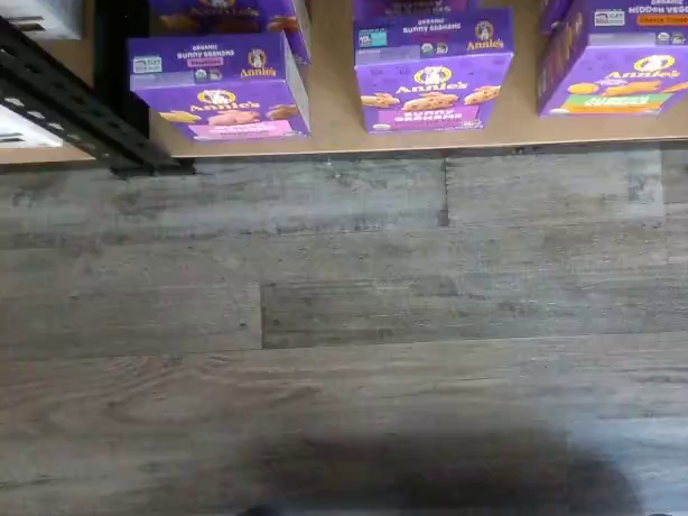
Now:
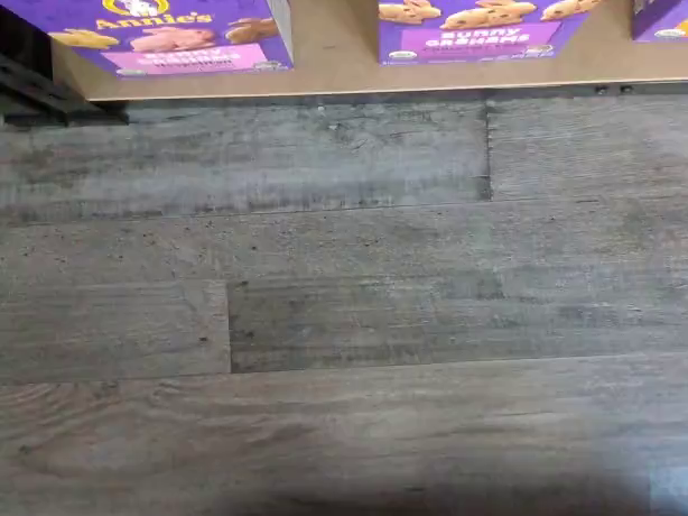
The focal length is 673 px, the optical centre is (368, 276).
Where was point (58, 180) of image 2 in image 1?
[145, 212]
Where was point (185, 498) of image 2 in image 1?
[226, 441]
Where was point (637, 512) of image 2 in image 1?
[557, 453]
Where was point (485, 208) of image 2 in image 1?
[444, 232]
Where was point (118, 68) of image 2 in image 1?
[195, 136]
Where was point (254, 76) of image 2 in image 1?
[284, 141]
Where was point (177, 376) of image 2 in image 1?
[223, 351]
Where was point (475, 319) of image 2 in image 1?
[437, 311]
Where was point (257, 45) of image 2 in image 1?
[286, 121]
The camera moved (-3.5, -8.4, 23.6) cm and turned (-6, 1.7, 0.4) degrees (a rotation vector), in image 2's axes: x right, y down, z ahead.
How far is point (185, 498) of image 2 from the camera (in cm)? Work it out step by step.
Same point in image 1: (226, 441)
Lens distortion: small
Without the rotation = (226, 441) rotated by (6, -1.7, -0.4) degrees = (209, 370)
Disparity in y = 370 - 498 = -128 px
Pixels from centre = 370 - 276 = 94 px
Depth = (focal length * move down - pixels from centre * move ahead) / disparity = (673 * (-8.4) - 94 * 23.6) / (-128) = (-5653.2 - 2218.4) / (-128) = -7871.6 / (-128) = 61.5 cm
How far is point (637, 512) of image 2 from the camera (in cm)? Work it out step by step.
Same point in image 1: (557, 453)
Lens distortion: small
Without the rotation = (557, 453) rotated by (6, -1.7, -0.4) degrees = (533, 377)
Disparity in y = 377 - 512 = -135 px
Pixels from centre = 377 - 276 = 101 px
Depth = (focal length * move down - pixels from centre * move ahead) / disparity = (673 * (-8.4) - 101 * 23.6) / (-135) = (-5653.2 - 2383.6) / (-135) = -8036.8 / (-135) = 59.5 cm
